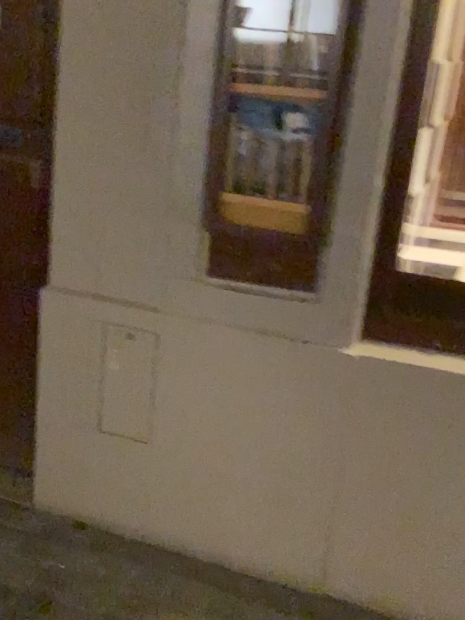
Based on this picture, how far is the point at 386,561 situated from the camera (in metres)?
2.14

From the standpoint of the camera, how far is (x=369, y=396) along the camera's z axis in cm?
205

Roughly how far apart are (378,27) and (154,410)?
1003 millimetres

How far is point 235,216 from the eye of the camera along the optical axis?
206cm

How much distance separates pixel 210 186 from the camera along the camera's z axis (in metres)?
2.05

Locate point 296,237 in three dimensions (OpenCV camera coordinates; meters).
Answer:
(0.14, -0.16, 2.02)

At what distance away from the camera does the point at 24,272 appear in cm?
242

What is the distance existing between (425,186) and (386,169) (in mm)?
717

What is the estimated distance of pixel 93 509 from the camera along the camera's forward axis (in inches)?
92.5

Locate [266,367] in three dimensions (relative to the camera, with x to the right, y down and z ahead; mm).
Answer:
(76, 132, 2106)

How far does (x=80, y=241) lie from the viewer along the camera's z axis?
220 centimetres

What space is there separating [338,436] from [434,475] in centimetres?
22

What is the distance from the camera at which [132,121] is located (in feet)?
6.86

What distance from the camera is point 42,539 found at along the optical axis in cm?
230

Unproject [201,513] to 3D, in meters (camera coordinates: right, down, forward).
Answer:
(-0.08, 0.51, 2.25)
